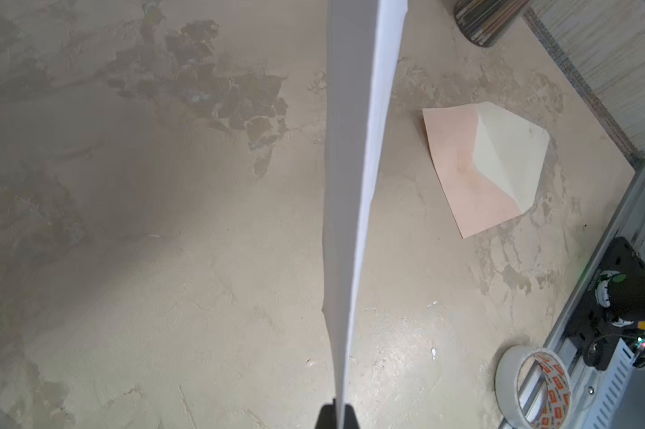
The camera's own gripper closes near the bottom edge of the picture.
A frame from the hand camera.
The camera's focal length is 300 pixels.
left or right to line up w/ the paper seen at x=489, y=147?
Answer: right
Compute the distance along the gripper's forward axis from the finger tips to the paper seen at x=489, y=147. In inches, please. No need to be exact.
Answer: 15 inches
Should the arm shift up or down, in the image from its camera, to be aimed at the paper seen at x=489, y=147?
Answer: up
